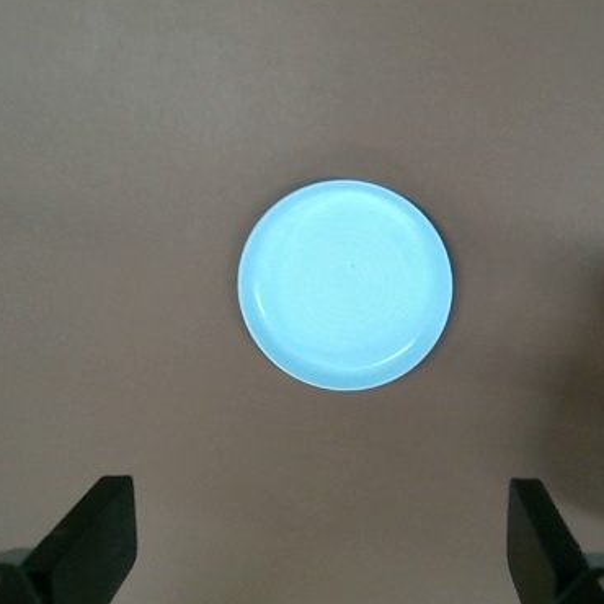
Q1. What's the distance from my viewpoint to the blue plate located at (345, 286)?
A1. 56.4cm

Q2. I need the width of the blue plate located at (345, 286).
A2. 18.8cm

